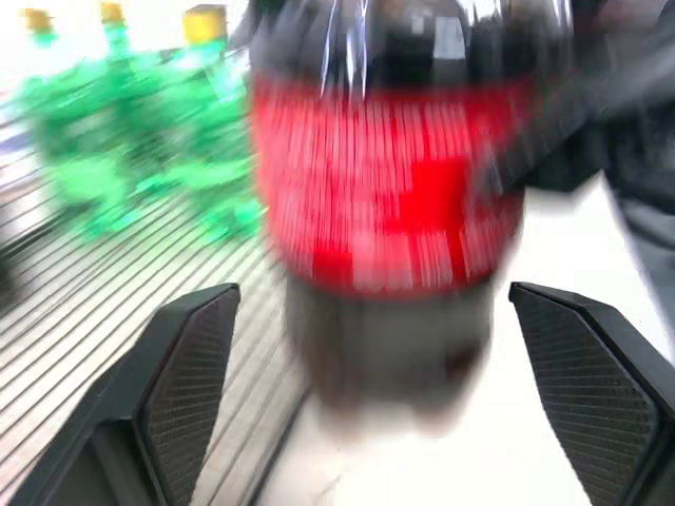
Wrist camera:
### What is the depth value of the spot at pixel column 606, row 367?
Roughly 67 mm.

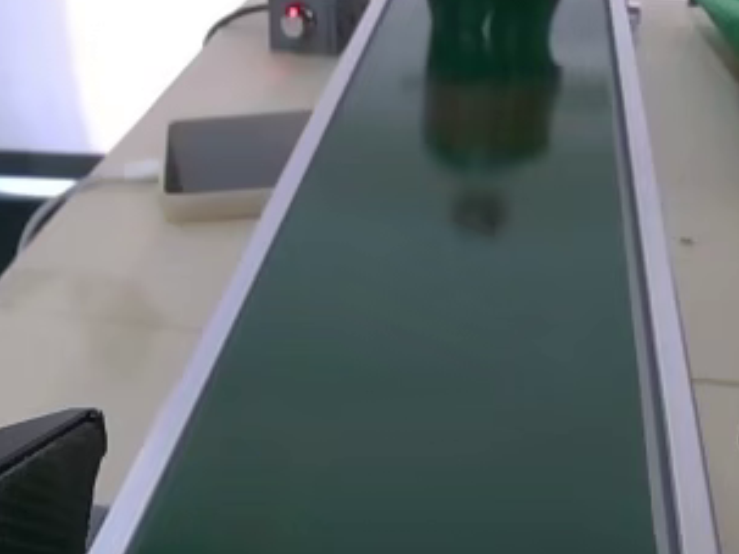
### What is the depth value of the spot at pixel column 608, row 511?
Roughly 150 mm.

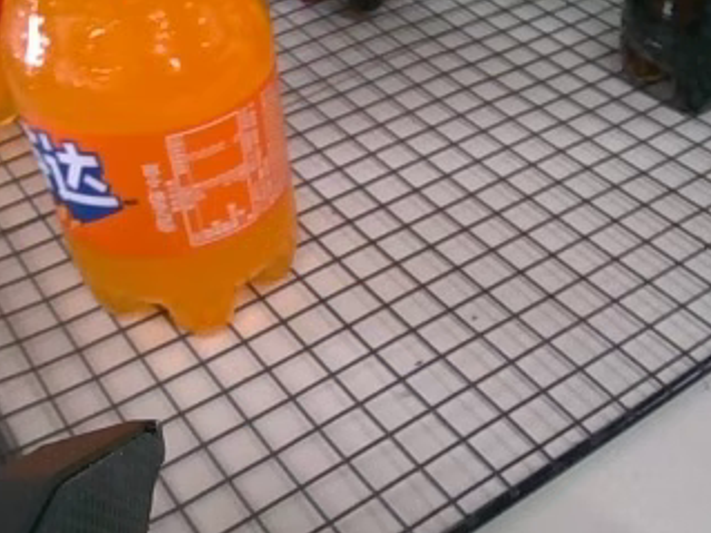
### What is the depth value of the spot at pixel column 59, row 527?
Roughly 74 mm.

